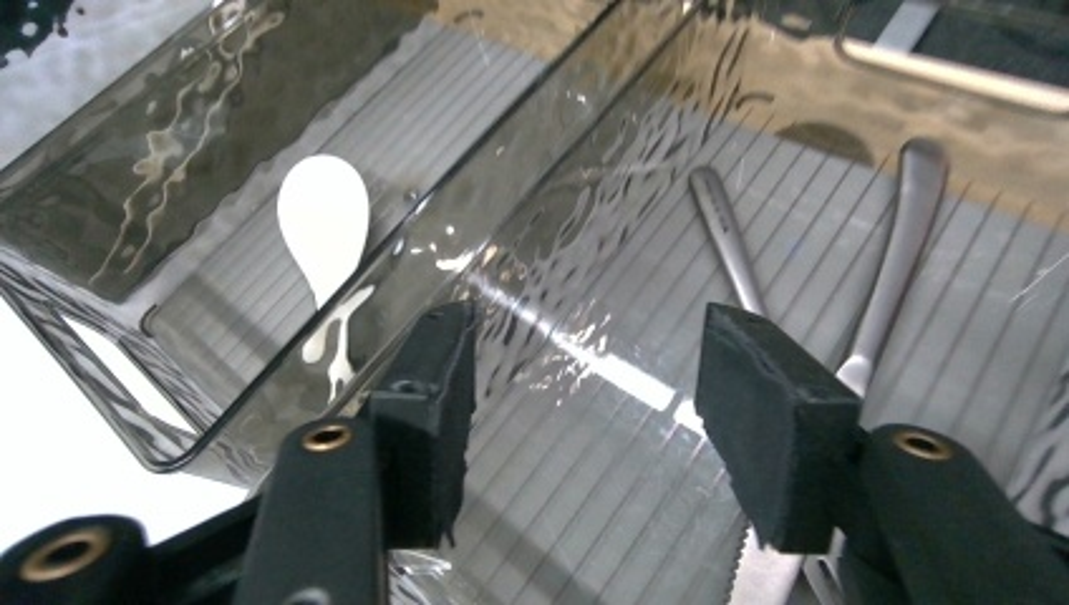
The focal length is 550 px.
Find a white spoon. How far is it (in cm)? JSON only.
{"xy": [323, 213], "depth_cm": 24.9}
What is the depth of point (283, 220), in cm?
25.1
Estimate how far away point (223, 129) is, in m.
0.27
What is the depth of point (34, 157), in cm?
21.7
